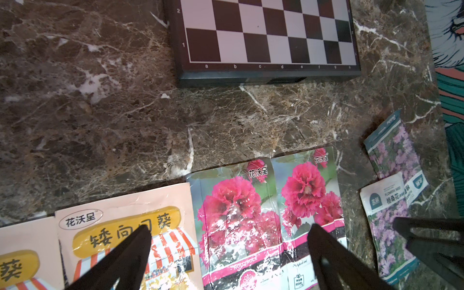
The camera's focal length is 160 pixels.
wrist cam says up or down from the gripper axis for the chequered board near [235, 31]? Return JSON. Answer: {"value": "up"}
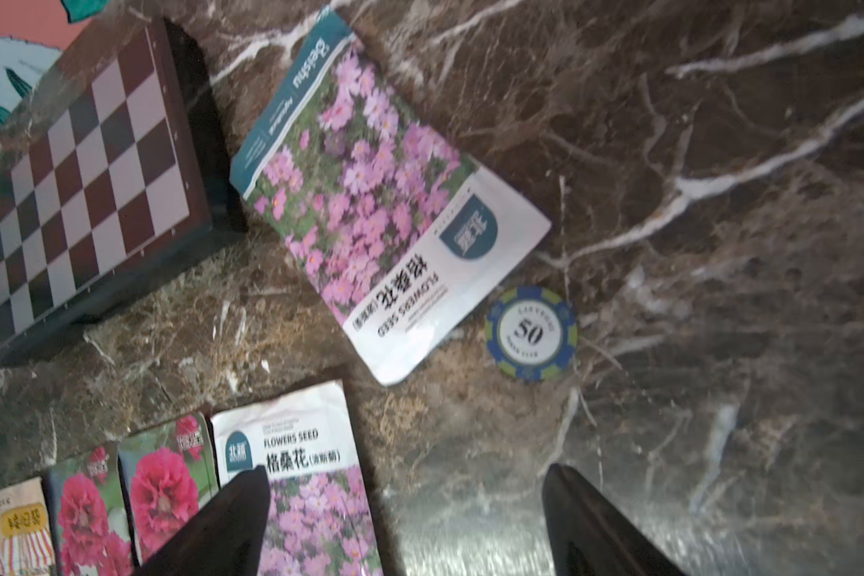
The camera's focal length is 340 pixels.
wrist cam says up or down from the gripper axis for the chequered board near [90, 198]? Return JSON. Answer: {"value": "up"}
